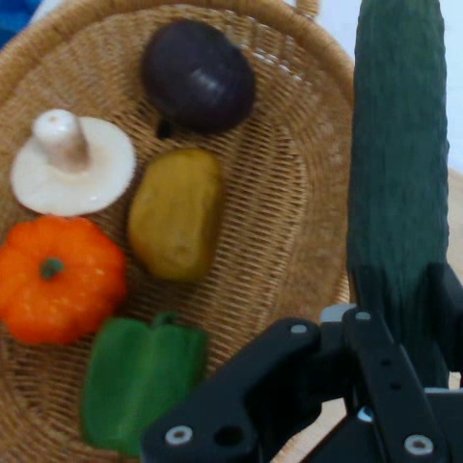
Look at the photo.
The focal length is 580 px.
**Fingers open to 20 cm. Is the white mushroom too wide for them? Write 1 for yes and 0 for no.**
0

**Which is it for the orange pumpkin to reach the green vegetable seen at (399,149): farther from the camera, or closer to it?**
closer

**Consider the green vegetable. Is the yellow-brown potato to its right or its left in the image?**
left

**For a robot that picked up the orange pumpkin, which way would it carry it to reach the green vegetable, left or right in the frame?**
right

**Horizontally in the image, is the oval woven wicker basket seen at (280,264) on the left or the right of the green vegetable?**
left

**I'm curious, is the yellow-brown potato narrower than 3 cm? Write 1 for yes and 0 for no.**
0

**does moving the green vegetable to the yellow-brown potato mean bringing it closer to the camera or farther from the camera?**
farther

**Toward the green vegetable: does the oval woven wicker basket seen at (280,264) go closer to the camera or farther from the camera?**
closer

